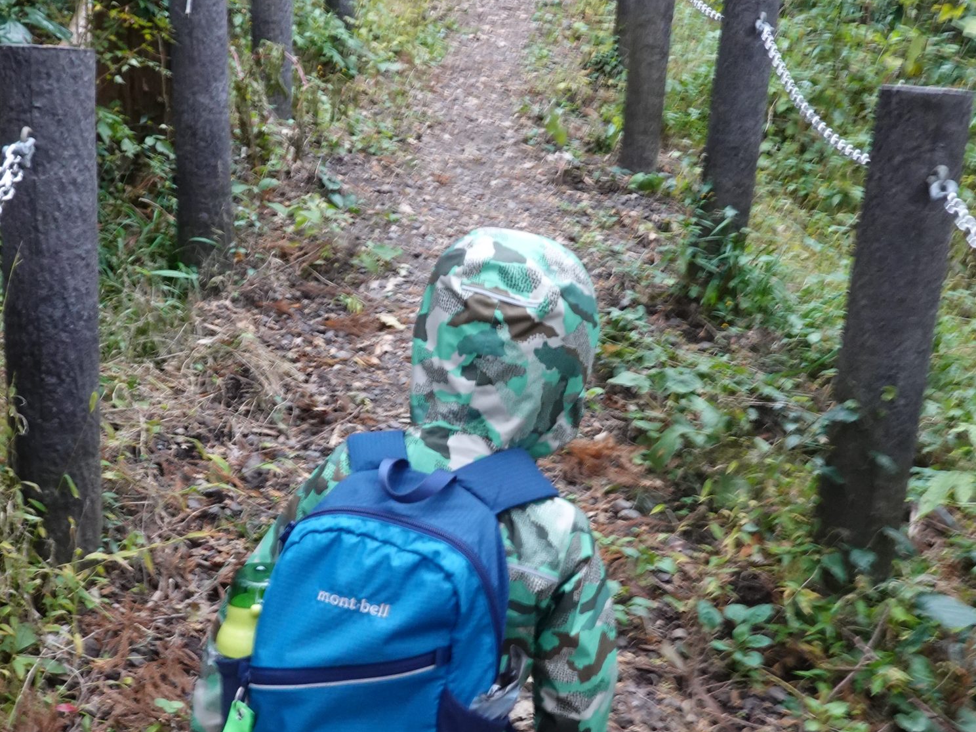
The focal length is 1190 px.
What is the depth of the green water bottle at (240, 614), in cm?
174.7
